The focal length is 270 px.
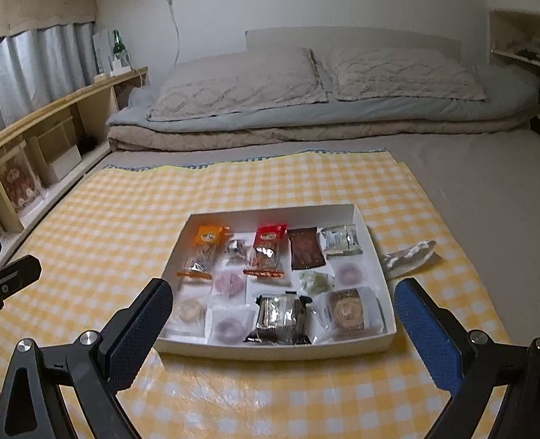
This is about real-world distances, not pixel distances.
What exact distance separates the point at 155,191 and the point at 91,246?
0.776 feet

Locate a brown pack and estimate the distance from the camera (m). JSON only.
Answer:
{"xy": [305, 248], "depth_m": 0.435}

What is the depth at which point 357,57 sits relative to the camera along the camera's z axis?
2.978ft

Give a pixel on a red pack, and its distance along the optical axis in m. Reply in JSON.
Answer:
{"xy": [267, 248], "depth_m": 0.422}

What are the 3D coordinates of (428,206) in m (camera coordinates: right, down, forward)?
(0.327, -0.024, 0.485)

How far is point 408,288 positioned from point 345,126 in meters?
0.849

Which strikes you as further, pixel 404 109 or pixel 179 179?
pixel 404 109

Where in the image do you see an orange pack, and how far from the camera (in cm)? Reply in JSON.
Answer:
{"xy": [205, 244], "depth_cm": 44.8}

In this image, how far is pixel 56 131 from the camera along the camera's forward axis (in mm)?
749

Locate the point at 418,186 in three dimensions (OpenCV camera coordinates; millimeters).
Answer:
(341, -71, 545)

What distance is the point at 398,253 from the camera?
399 mm

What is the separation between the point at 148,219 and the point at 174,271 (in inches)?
9.00

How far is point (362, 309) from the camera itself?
304 mm

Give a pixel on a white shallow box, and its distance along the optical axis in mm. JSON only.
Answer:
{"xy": [279, 348], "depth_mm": 267}

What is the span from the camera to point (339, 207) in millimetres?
463

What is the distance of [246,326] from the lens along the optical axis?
34.1 cm

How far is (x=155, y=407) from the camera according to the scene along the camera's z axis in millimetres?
245

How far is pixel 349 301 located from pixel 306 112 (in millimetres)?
712

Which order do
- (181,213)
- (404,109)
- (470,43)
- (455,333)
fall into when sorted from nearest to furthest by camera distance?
(455,333), (181,213), (404,109), (470,43)

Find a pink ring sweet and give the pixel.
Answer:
(227, 281)

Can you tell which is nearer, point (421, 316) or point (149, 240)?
point (421, 316)

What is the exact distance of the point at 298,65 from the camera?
3.126 feet

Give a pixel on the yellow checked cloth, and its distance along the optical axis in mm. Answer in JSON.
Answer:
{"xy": [121, 222], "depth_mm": 570}
